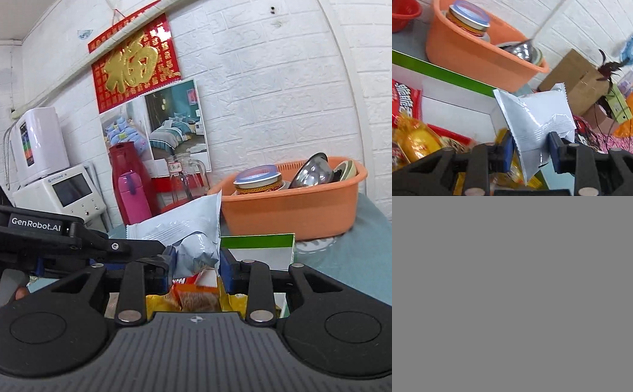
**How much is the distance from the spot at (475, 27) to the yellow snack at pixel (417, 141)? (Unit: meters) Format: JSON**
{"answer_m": 0.291}

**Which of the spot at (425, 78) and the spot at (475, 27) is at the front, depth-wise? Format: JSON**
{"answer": "spot at (425, 78)"}

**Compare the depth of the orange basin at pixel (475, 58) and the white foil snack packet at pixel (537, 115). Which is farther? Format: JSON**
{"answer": "orange basin"}

